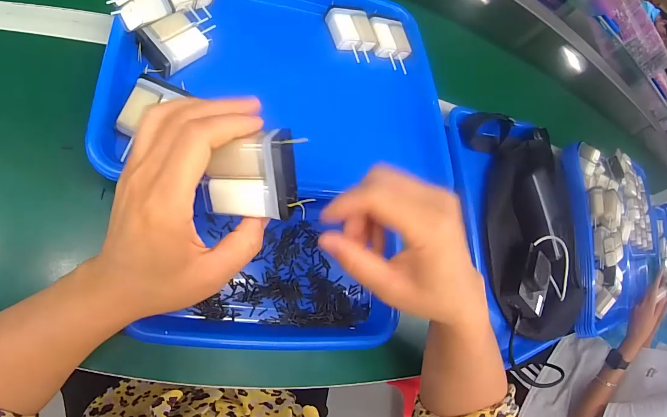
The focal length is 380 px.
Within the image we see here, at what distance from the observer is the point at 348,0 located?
1.255ft

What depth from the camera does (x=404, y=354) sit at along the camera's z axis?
36.0 centimetres

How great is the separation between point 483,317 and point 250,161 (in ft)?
0.68

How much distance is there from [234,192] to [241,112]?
44mm

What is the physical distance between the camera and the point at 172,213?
0.17m

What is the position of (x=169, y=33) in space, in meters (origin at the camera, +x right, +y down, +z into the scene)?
(-0.131, -0.143, 0.264)

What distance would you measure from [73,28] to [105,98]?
0.418 feet

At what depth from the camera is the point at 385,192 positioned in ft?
0.69

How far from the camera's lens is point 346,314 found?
343 millimetres

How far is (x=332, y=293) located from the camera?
34.2 cm

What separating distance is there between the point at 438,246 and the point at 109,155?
0.719 feet

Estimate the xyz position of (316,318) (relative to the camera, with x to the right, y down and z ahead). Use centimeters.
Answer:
(-1.2, 9.9, 32.9)

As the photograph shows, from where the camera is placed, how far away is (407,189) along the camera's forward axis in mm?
210

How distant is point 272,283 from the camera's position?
318 mm

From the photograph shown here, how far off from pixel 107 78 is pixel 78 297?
16.4 centimetres

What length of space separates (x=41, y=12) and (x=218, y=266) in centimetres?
32.1

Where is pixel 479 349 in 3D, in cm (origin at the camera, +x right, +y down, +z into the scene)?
(12.0, 11.2, 26.9)

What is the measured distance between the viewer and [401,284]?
8.75 inches
